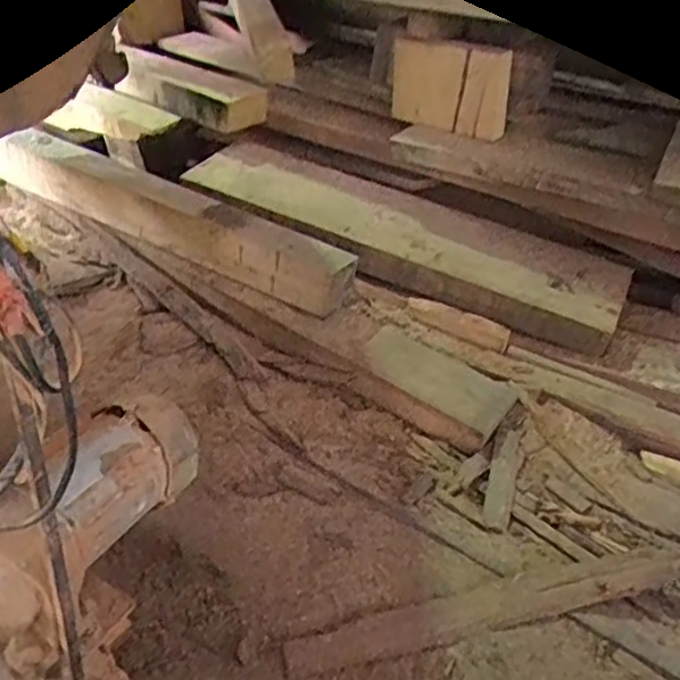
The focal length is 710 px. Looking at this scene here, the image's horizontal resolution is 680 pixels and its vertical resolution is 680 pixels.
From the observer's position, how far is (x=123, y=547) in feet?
3.396

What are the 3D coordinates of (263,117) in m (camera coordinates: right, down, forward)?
(-0.219, -0.635, 2.024)

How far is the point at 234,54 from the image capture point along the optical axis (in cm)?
228.0

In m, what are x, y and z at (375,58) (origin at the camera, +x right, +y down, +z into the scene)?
(0.104, -0.817, 2.057)

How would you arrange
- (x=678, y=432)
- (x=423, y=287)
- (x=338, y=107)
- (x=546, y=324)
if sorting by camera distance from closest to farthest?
1. (x=678, y=432)
2. (x=546, y=324)
3. (x=423, y=287)
4. (x=338, y=107)

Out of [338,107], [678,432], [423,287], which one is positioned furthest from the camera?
[338,107]

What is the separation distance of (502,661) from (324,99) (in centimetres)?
160.6

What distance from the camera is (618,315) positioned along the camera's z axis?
1476 mm

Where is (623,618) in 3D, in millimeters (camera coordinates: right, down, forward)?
(386, 378, 964)

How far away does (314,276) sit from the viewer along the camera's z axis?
143.6 cm

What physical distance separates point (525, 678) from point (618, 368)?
2.177ft

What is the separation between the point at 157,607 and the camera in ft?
3.200

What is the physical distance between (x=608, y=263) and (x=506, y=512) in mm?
658

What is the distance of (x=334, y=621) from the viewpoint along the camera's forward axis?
964mm

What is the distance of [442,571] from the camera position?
104.6 cm

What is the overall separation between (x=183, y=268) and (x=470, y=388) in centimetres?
69.0

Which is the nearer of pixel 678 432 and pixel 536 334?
pixel 678 432

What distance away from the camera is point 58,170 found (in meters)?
1.648

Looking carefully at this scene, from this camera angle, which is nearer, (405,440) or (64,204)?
(405,440)

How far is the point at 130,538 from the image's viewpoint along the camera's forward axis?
1042mm

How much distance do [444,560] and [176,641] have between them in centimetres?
39.6

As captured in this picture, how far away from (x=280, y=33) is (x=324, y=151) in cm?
31.9

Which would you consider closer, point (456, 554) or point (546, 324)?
point (456, 554)
